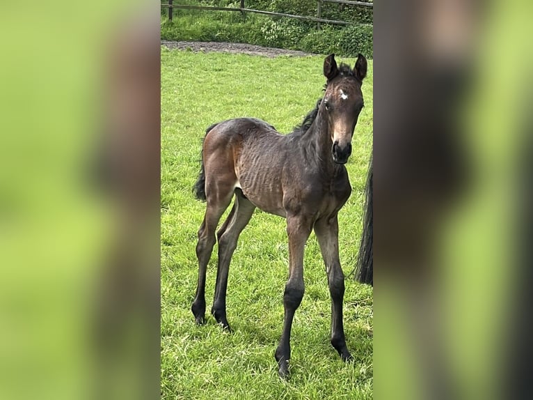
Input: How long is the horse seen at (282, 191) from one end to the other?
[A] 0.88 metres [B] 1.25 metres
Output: B
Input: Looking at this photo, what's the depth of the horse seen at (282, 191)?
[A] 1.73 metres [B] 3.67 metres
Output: B
